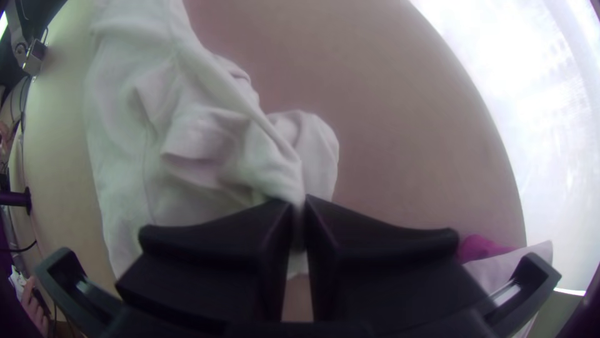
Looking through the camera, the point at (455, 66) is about 18.5 centimeters away.
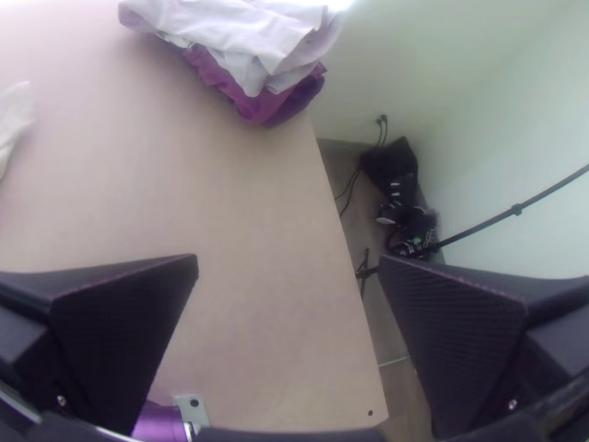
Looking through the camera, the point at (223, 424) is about 22.2 centimeters away.
